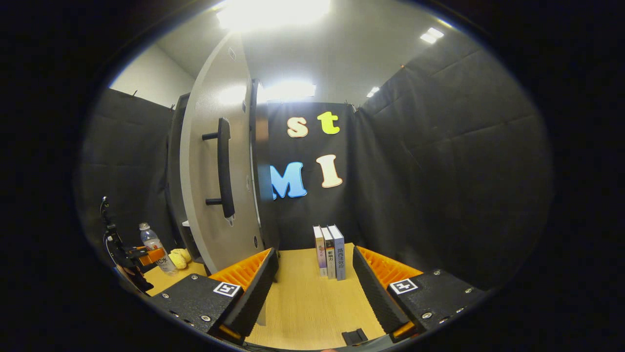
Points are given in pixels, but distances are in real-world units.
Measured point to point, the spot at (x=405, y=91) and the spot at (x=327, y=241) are 98.1 cm apart.
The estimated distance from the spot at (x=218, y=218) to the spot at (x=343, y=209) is 100.1 cm.
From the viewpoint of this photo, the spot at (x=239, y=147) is 35.3 cm away.
